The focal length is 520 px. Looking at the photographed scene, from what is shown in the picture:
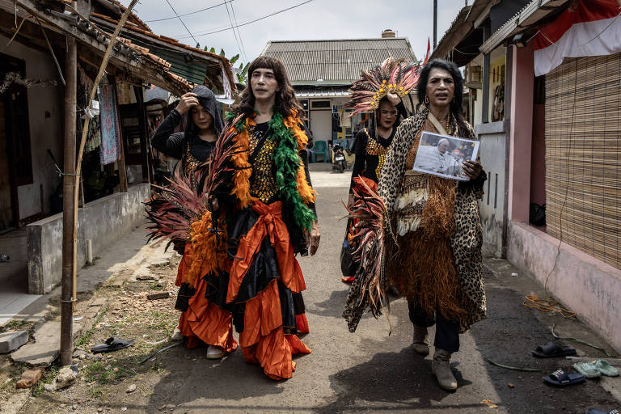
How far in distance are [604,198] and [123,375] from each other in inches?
164

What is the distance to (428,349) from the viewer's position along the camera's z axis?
391cm

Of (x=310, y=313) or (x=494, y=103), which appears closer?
(x=310, y=313)

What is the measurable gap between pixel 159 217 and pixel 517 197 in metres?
4.73

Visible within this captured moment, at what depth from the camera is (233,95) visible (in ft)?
50.7

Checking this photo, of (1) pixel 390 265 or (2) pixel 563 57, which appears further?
(2) pixel 563 57

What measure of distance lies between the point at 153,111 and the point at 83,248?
7.33m

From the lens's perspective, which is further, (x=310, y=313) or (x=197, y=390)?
(x=310, y=313)

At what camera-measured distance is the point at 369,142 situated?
5.21 meters

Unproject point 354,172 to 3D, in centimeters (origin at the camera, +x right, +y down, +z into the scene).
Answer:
(45, -35, 533)

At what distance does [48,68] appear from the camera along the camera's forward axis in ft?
30.2

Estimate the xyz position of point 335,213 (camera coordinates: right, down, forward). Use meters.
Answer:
(0.56, 0.15, 11.36)

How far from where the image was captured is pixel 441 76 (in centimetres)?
341

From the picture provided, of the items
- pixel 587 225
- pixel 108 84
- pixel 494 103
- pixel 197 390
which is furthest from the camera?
pixel 494 103

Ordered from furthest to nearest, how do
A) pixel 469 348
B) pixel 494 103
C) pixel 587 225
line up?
pixel 494 103 > pixel 587 225 > pixel 469 348

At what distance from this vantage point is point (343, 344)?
419 centimetres

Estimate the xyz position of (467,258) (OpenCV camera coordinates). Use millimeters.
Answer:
(1017, 332, 3352)

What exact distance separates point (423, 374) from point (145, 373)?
1960mm

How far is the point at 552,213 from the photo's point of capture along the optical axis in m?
5.75

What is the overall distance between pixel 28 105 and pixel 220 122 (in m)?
5.68

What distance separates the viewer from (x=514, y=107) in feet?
22.2

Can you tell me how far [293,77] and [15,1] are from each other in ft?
75.9

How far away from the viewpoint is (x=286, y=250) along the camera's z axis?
3670 mm
